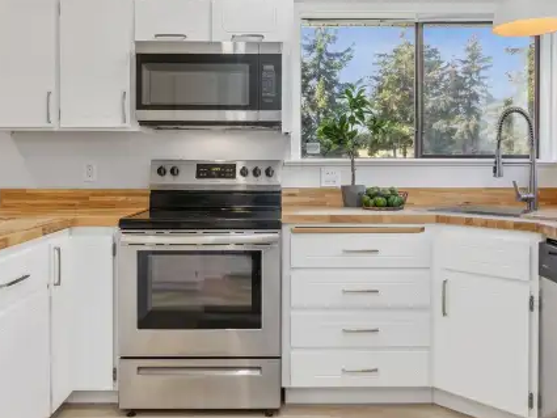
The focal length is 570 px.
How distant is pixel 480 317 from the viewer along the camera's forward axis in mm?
2470

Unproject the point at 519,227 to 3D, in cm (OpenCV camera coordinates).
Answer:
(97, 7, 230)

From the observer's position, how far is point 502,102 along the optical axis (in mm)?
3287

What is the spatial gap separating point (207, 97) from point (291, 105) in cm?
49

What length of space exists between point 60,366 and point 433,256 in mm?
1726

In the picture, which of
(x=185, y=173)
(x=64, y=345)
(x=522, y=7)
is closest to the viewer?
(x=522, y=7)

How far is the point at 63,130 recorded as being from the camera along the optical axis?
9.77 ft

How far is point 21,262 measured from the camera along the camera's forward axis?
6.74ft

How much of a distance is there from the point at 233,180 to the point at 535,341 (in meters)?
1.66

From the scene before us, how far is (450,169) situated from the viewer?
3261mm

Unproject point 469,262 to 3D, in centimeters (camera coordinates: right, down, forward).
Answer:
(84, 23, 250)

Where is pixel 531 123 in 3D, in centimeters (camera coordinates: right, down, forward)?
(122, -41, 273)

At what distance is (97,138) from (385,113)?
1672mm

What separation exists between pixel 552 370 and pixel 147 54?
2257 mm

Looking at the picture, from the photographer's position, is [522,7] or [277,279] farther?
[277,279]

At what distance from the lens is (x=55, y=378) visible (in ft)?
7.98

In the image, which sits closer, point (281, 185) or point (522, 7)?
point (522, 7)

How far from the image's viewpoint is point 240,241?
2579mm

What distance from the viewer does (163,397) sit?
2.61 meters

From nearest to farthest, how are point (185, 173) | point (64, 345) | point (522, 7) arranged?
1. point (522, 7)
2. point (64, 345)
3. point (185, 173)

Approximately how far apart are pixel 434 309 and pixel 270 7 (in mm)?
1682

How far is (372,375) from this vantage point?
267cm

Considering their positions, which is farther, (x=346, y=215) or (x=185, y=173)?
(x=185, y=173)
